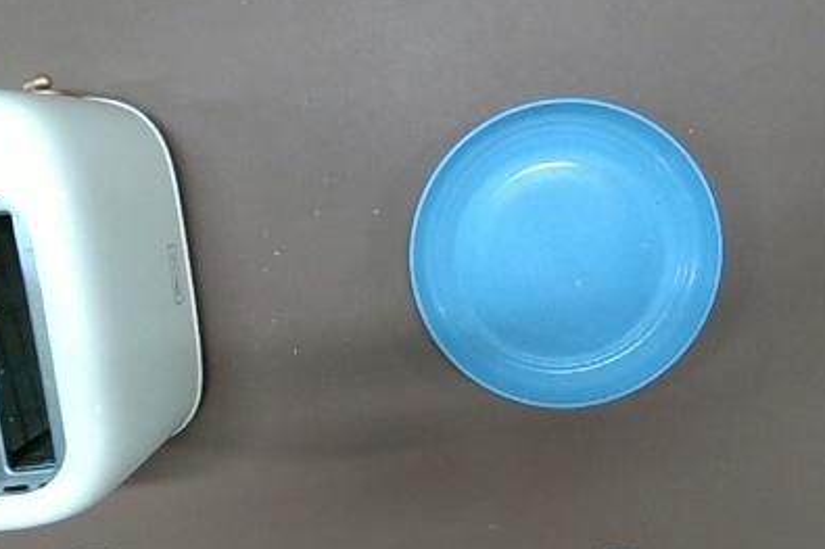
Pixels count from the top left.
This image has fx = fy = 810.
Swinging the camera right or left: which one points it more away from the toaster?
right
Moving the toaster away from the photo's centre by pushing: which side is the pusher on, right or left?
right
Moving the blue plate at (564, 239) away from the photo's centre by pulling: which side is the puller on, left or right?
right
